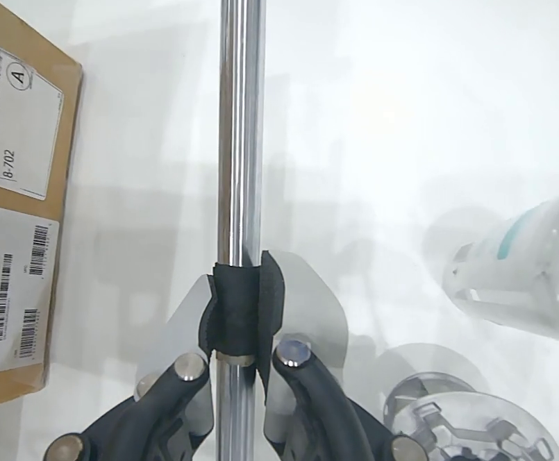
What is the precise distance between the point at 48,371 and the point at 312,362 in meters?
0.23

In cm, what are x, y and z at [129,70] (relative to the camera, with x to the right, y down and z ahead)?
(-10.4, -10.9, 23.1)

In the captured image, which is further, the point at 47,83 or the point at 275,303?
the point at 47,83

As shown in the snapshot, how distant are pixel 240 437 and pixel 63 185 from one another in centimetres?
20.9

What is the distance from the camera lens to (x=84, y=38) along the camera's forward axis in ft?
0.81

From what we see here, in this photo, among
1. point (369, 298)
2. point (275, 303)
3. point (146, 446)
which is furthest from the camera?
point (369, 298)

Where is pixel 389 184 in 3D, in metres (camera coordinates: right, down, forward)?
(0.056, -0.022, 0.179)

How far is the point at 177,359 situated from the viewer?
8.0 centimetres

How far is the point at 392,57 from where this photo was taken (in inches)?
7.33

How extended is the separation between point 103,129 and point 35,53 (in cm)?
5.8

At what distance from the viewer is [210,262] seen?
199 mm

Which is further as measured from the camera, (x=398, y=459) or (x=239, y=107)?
(x=239, y=107)

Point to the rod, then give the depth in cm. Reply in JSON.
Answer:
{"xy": [242, 125], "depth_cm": 11.0}

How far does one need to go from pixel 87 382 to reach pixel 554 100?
31.0 centimetres

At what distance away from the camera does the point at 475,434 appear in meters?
0.11

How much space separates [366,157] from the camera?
0.18m

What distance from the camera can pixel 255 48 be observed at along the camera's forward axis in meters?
0.11

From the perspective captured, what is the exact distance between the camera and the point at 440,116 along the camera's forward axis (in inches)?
6.95
